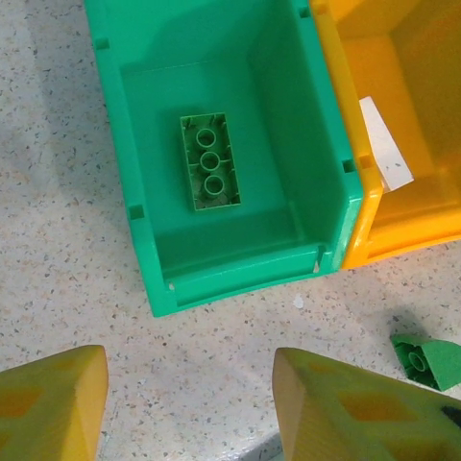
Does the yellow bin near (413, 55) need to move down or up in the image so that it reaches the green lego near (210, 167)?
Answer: down
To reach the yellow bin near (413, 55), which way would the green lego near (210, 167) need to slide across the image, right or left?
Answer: right
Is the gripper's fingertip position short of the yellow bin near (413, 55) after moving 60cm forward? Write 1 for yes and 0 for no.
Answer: 0
